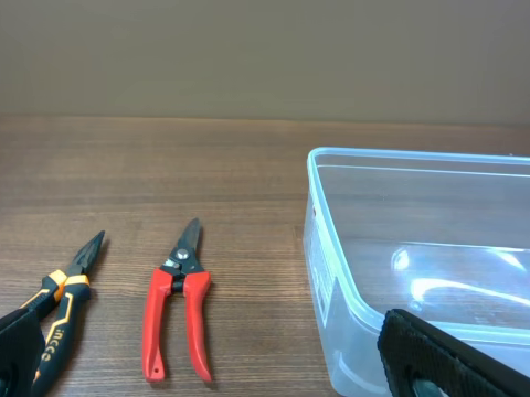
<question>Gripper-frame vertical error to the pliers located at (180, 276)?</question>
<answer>Down by 5.0 inches.</answer>
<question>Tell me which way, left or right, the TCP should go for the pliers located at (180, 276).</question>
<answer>Left.</answer>
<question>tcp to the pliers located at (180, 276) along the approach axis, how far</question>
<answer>About 7.2 inches.</answer>
